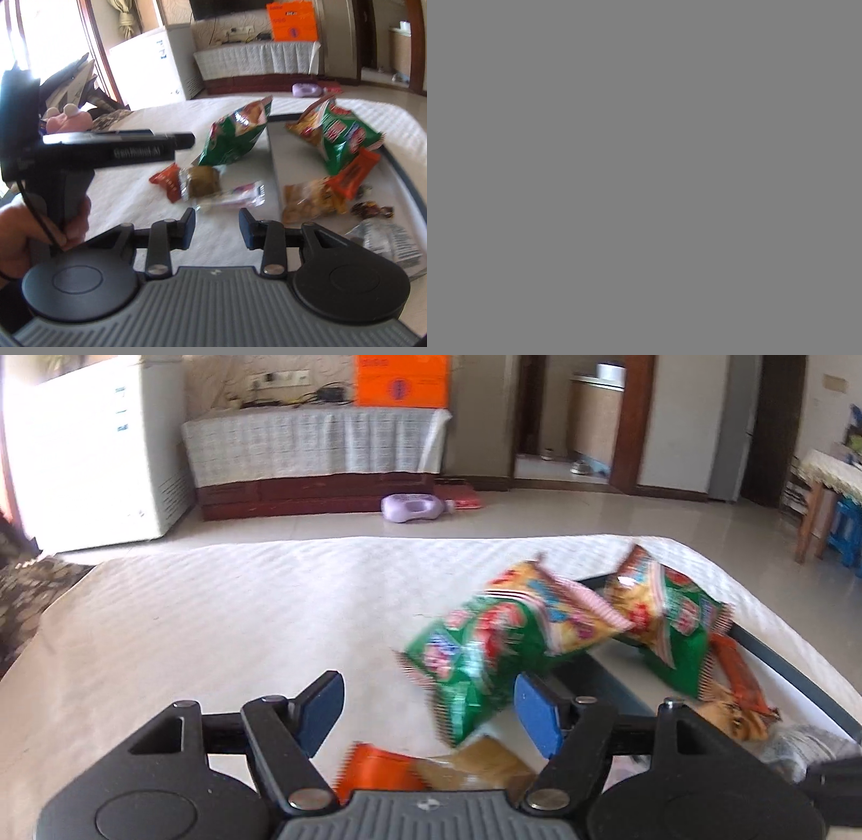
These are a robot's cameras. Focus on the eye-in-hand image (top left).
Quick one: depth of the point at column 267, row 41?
1596 millimetres
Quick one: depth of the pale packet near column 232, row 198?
238 millimetres
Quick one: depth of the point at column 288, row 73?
1632 millimetres
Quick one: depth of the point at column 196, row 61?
1857 millimetres
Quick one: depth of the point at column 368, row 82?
1720 millimetres
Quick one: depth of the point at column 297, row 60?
1506 millimetres
